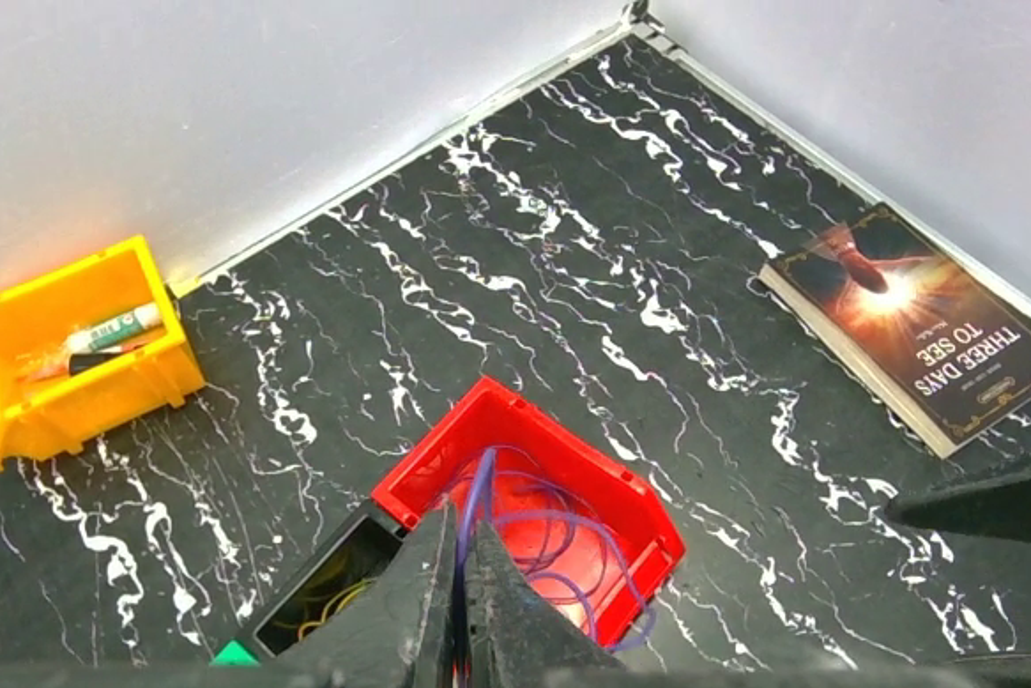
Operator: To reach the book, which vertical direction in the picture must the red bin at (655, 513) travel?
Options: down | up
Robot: up
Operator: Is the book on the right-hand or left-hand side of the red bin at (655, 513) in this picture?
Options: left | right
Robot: right
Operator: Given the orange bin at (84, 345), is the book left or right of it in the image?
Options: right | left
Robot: right
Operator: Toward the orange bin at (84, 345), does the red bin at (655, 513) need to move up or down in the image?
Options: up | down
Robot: up
